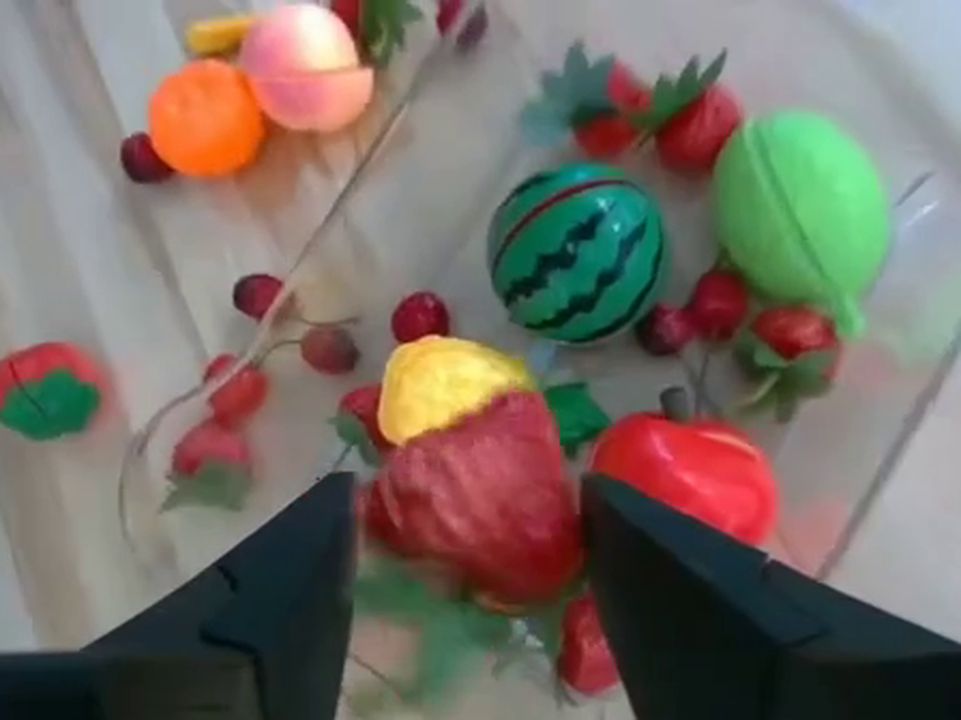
From the lime-green fruit at column 803, row 208, how far is the red tomato at column 700, row 472? Give it in centimetres. No need to be exact. Just the number. 9
From the striped watermelon at column 575, row 253, how far is the yellow fruit at column 445, row 384? Give it in centimetres. No need to be exact. Just the number. 6
Give me the width of the striped watermelon, please. Give it in centimetres. No need to be exact. Just the number. 6
Quick check: width of the lime-green fruit at column 803, row 208? Give it in centimetres. No need to be exact. Just the number. 6
